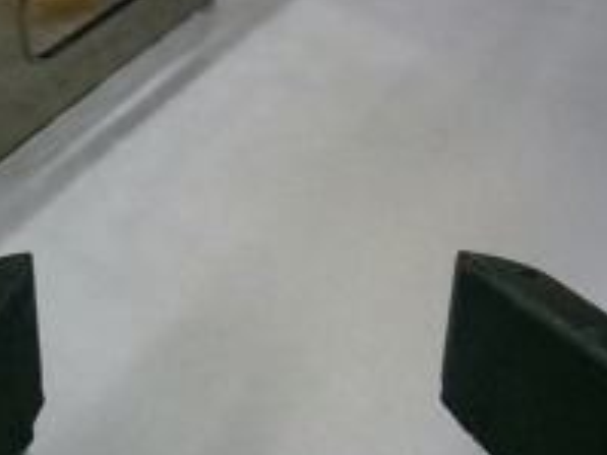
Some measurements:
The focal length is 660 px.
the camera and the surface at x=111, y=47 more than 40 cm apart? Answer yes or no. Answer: no
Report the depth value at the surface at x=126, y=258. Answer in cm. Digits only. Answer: 20.3
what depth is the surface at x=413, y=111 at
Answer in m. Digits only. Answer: 0.277
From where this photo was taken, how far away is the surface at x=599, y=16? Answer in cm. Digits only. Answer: 35.1
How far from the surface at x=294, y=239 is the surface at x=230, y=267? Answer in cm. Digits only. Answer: 2.5
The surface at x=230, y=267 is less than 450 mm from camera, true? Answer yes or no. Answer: yes
